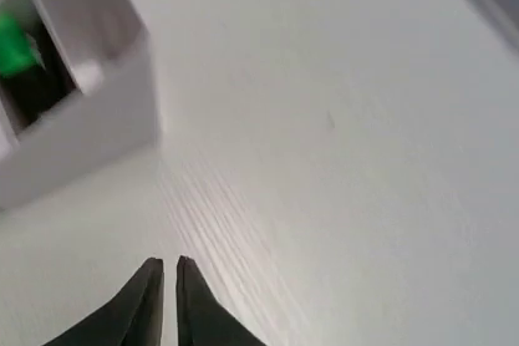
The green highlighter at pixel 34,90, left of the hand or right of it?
For the green highlighter at pixel 34,90, it's left.
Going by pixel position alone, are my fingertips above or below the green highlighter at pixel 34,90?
In the 2D image, the fingertips are below the green highlighter at pixel 34,90.
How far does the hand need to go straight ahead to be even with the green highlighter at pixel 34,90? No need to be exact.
Still 0.19 m.
